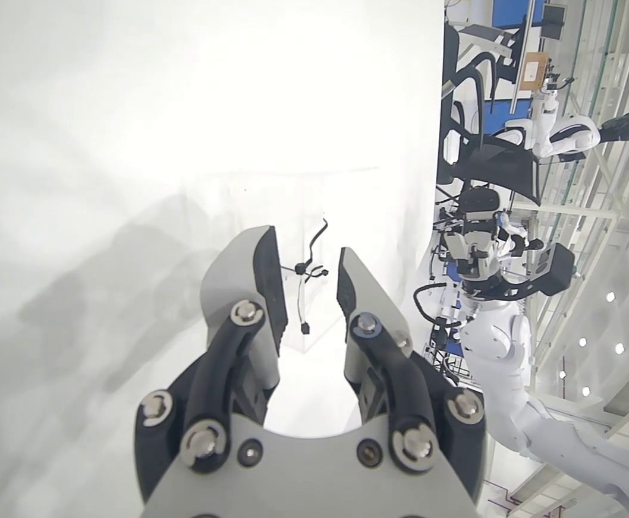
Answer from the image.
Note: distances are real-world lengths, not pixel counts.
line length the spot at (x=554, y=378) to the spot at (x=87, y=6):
7682 mm
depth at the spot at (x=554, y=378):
5488 mm
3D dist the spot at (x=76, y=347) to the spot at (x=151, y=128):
79 mm
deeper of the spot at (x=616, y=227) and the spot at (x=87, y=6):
the spot at (x=616, y=227)
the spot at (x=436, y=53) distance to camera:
399 mm
